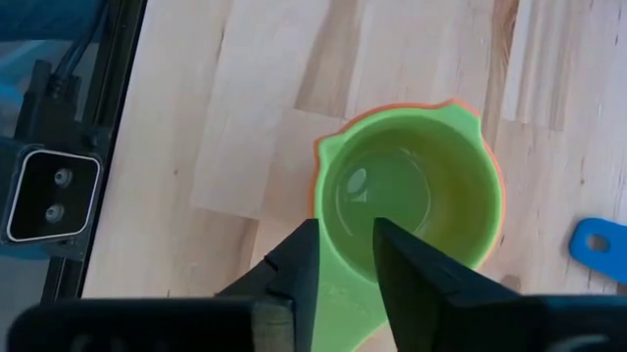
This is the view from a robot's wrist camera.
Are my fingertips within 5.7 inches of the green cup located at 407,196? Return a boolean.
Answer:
true
